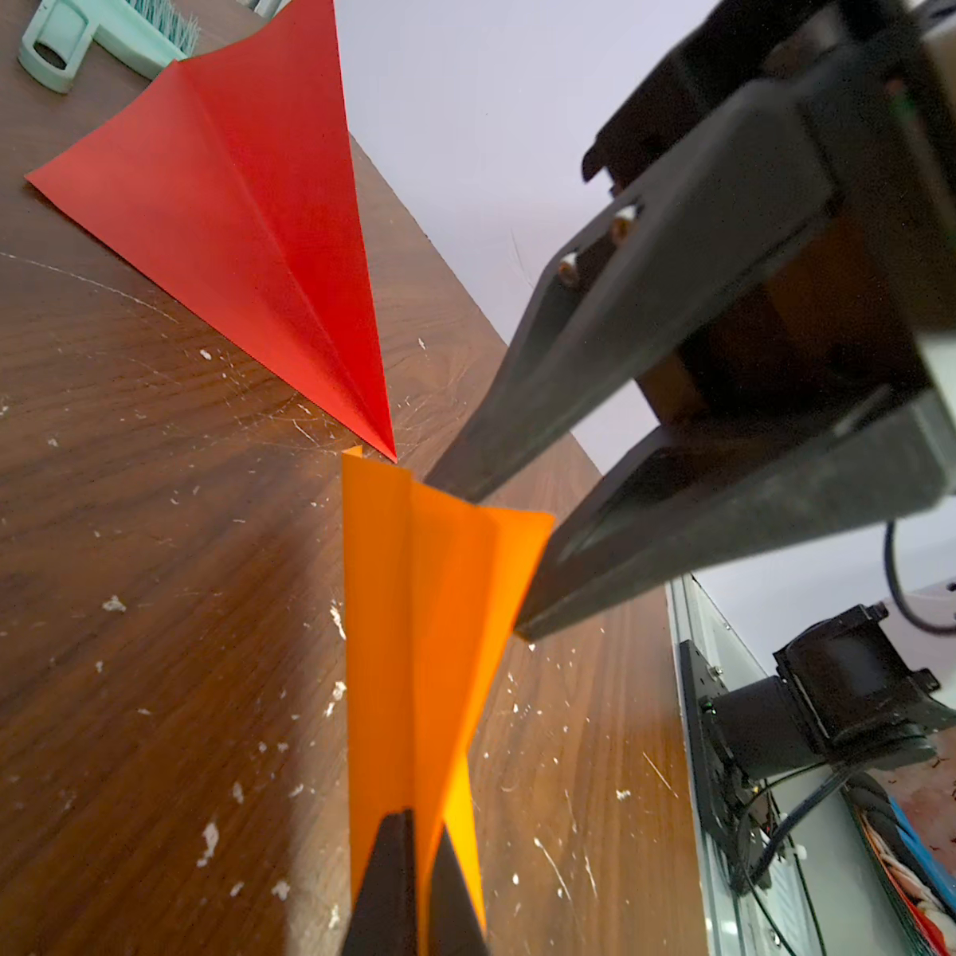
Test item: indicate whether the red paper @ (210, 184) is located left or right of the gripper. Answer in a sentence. Horizontally, the red paper @ (210, 184) is offset from the gripper to the left.
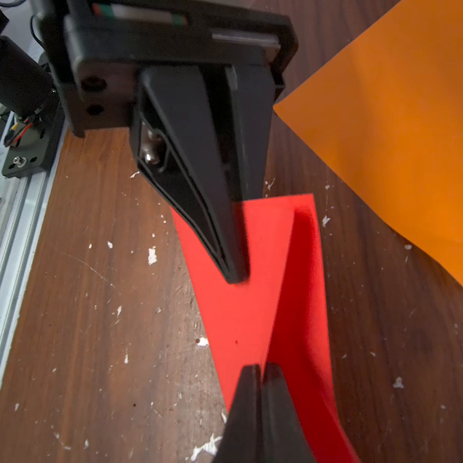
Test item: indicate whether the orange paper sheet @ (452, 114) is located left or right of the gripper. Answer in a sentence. Horizontally, the orange paper sheet @ (452, 114) is offset from the gripper to the right.
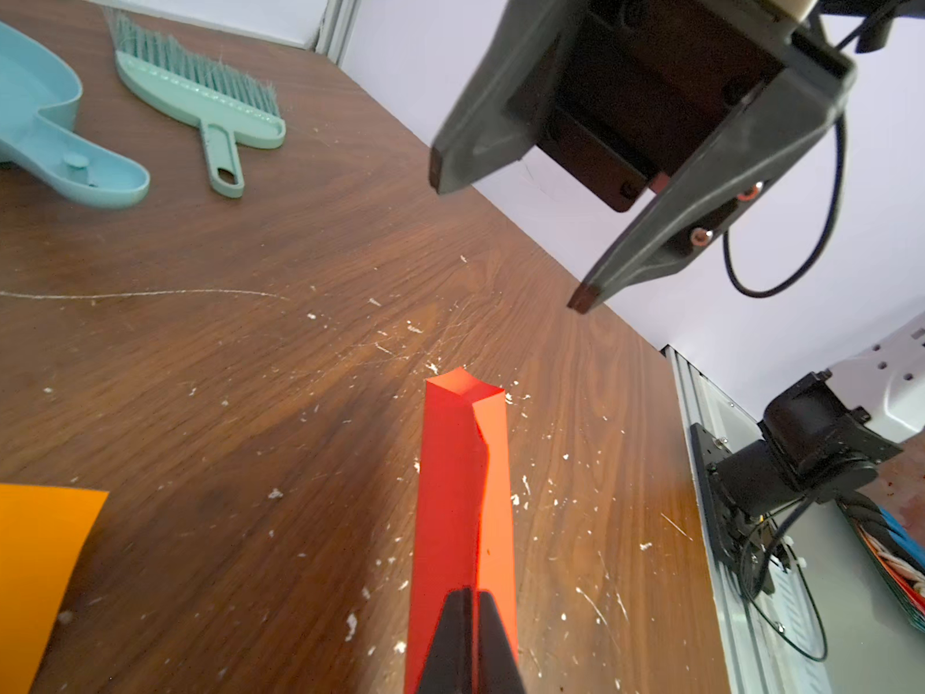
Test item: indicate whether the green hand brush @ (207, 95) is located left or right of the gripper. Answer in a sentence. Horizontally, the green hand brush @ (207, 95) is offset from the gripper to the left.
